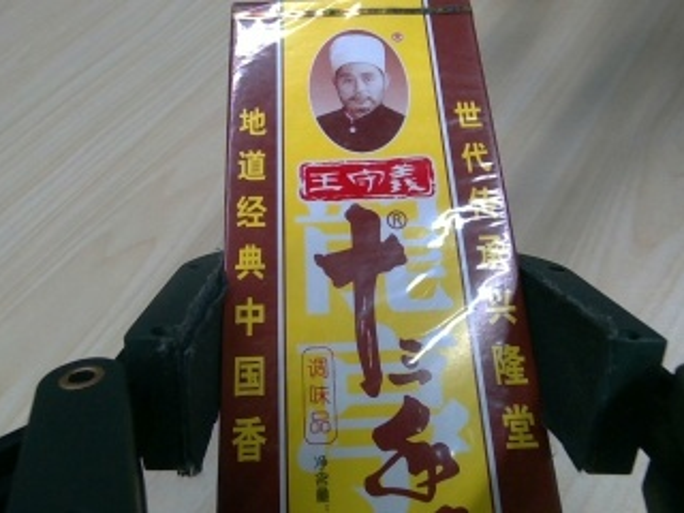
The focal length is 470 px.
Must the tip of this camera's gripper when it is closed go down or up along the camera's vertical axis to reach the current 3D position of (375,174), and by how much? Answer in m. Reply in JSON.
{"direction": "up", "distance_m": 0.023}

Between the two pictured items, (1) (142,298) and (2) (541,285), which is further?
(1) (142,298)

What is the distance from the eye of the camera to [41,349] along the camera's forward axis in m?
0.181

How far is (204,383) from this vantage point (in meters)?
0.070

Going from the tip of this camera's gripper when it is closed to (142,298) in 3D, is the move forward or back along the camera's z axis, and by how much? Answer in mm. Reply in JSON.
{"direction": "forward", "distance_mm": 73}

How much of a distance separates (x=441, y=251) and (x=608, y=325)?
0.028 m

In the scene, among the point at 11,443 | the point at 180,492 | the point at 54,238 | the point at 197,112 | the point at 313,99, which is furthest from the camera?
the point at 197,112

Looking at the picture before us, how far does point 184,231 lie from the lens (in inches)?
7.91

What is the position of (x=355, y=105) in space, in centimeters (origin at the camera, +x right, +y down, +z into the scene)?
(0.3, -3.0, 9.1)

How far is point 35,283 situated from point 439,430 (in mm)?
195

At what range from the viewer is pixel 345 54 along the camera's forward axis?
0.095m

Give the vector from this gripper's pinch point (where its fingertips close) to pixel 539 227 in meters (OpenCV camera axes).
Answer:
(0.069, -0.019, 0.066)

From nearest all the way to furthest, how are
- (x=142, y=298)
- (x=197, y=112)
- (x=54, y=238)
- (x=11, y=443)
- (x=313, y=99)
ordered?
1. (x=11, y=443)
2. (x=313, y=99)
3. (x=142, y=298)
4. (x=54, y=238)
5. (x=197, y=112)

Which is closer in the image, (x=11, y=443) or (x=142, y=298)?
(x=11, y=443)

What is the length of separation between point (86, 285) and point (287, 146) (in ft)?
0.485

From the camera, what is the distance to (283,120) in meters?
0.090

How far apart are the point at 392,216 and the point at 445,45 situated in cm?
4.1

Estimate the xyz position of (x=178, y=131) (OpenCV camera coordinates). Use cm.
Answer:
(-8.3, -6.4, 23.3)

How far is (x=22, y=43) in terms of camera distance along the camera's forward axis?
29.3 centimetres

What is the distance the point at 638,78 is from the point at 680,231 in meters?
0.082

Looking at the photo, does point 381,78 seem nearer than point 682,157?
Yes

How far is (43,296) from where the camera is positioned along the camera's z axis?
193mm

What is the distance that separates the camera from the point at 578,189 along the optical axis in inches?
7.33

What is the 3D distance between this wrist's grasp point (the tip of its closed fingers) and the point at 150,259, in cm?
12.1

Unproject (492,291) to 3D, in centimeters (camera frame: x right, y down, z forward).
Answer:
(2.6, 0.6, 8.0)

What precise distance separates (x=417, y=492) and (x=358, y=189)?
0.051 meters

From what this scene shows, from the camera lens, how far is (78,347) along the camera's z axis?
180 mm
